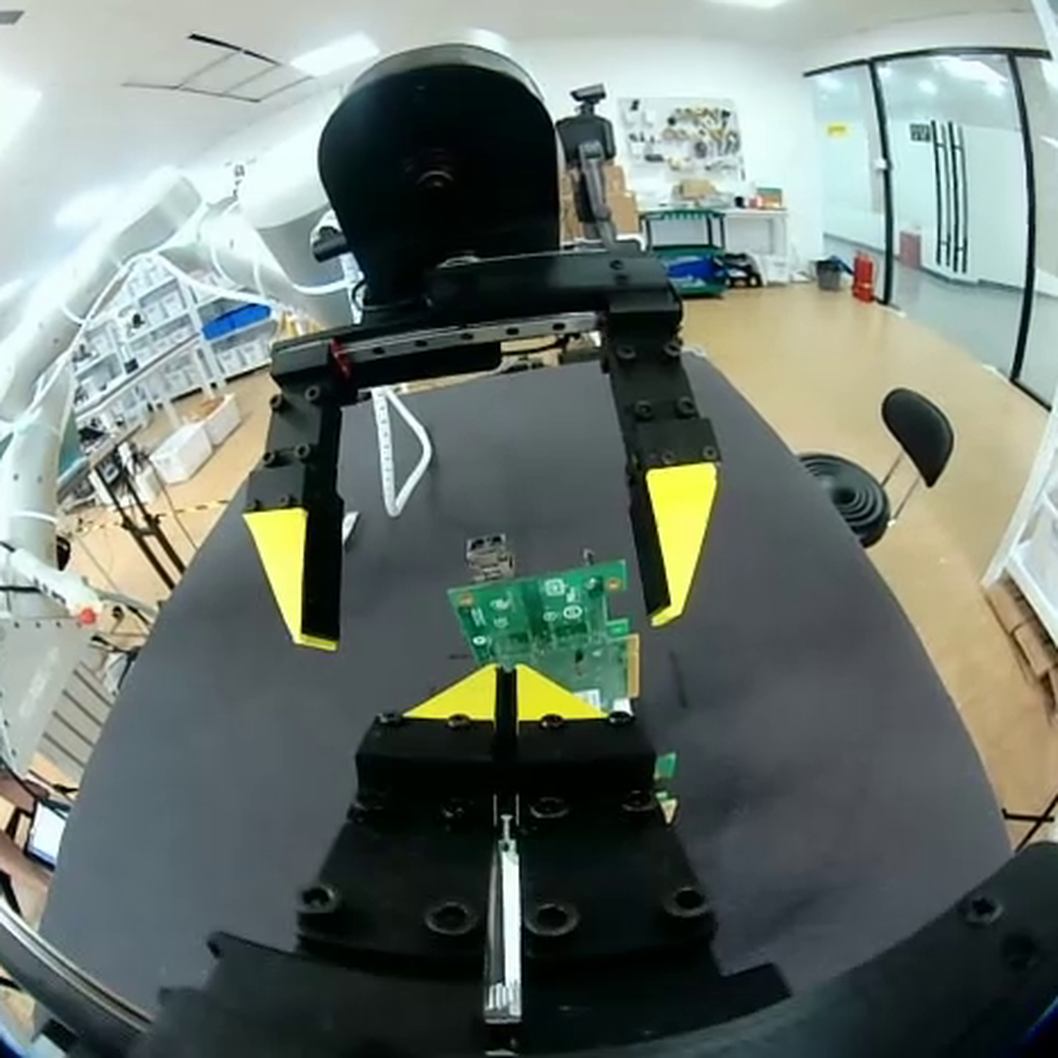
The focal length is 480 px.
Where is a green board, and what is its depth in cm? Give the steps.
Pixel: (551, 626)
Edges: (475, 658), (632, 632)
Size in the image = √((632 - 475)² + (658 - 632)²) = 159 px
Actual size ≈ 6.5 cm
Distance = focal length · actual size / size in the image = 480 · 6.5 / 159 = 19.6 cm
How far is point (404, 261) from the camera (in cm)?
13.9
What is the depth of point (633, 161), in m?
3.252
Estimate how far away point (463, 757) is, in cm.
6.8
